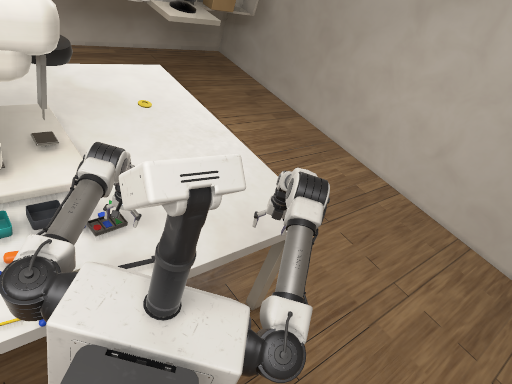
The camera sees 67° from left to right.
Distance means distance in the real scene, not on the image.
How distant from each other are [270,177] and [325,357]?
3.587 ft

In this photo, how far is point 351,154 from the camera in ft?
14.38

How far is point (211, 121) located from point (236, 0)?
276.5 cm

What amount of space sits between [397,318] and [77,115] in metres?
2.35

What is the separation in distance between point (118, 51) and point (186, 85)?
38.63 inches

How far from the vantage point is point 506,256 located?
133.77 inches

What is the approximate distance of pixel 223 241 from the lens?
1.60 metres

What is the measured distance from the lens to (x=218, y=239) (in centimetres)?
159.7

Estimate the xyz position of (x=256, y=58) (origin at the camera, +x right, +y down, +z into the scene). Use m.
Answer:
(0.007, -1.797, 5.201)

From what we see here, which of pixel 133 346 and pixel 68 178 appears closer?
pixel 133 346

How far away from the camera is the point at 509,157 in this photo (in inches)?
127.11

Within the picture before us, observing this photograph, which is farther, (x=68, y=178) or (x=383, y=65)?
(x=383, y=65)

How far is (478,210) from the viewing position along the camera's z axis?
349.4cm

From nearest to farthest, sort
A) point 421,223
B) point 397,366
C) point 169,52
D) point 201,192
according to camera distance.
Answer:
point 201,192, point 397,366, point 421,223, point 169,52

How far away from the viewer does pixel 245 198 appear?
6.123ft

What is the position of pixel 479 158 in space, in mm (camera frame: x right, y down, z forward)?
(1967, -295, 3401)

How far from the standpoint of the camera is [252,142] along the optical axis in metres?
3.92

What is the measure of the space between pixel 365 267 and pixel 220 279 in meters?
1.18

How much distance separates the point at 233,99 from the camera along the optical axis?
15.063 ft

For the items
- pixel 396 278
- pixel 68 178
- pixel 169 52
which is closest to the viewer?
pixel 68 178

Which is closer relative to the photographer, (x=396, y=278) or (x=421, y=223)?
(x=396, y=278)

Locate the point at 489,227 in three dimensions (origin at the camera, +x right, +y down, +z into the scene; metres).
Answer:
(2.087, 0.317, 3.454)

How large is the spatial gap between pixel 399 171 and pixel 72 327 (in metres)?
3.83
